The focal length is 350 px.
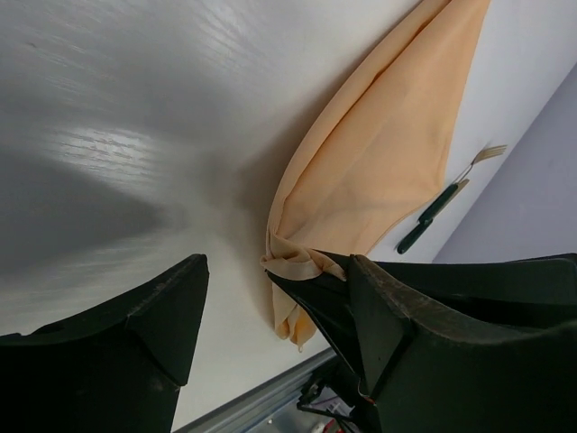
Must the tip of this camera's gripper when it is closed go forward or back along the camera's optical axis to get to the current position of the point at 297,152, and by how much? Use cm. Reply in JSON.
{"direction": "forward", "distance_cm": 3.7}

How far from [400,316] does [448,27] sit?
0.196 meters

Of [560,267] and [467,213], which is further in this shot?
[467,213]

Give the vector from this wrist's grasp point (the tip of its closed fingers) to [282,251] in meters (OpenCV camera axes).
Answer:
(0.002, -0.003, 0.012)

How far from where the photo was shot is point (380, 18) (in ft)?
0.584

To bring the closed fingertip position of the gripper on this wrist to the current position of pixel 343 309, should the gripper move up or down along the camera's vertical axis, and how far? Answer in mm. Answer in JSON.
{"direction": "down", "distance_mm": 25}

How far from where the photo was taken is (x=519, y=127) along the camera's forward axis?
0.632 metres

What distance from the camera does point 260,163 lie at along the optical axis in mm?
176

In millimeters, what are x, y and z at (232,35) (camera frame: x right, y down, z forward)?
(-21, -66, 125)

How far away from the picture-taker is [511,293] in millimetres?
136

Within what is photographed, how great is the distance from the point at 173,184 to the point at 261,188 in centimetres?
5.5

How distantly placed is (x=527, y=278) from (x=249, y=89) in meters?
0.134

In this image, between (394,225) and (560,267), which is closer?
(560,267)

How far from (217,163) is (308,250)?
0.182ft

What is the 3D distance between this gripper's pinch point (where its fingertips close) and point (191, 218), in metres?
0.046

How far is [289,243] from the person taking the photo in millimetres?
161

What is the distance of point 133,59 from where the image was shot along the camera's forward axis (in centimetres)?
10.6

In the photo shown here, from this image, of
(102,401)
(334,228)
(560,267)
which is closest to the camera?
(102,401)

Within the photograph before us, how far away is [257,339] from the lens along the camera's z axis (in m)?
0.307

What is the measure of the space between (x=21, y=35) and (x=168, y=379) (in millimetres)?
97

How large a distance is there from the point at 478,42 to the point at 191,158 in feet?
0.869

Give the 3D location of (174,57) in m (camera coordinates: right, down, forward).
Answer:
(-0.038, -0.054, 0.114)

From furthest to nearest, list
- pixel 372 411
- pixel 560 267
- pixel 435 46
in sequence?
pixel 372 411
pixel 435 46
pixel 560 267

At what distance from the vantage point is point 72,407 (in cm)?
6.2

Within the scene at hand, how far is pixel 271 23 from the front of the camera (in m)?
0.134

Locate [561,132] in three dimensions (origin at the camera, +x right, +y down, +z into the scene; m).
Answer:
(0.554, -0.183, 0.715)

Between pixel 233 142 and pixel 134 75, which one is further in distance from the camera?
pixel 233 142
